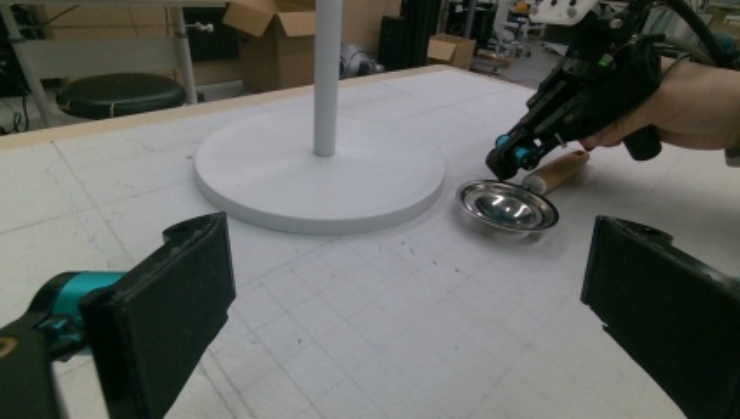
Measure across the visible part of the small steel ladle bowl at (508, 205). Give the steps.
Actual span: about 7.0 cm
Edge pixels: (460, 195), (557, 219)
Span in the image = sqrt((557 - 460)^2 + (219 - 195)^2) = 100 px
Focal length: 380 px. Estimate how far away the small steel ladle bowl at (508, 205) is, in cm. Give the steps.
Distance = focal length * actual span / span in the image = 380 * 7.0 / 100 = 26.6 cm
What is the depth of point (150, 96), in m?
1.029
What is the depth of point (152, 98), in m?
1.026
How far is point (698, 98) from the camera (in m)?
0.267
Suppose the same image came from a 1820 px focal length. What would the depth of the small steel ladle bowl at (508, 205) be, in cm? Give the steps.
Distance = focal length * actual span / span in the image = 1820 * 7.0 / 100 = 127.4 cm
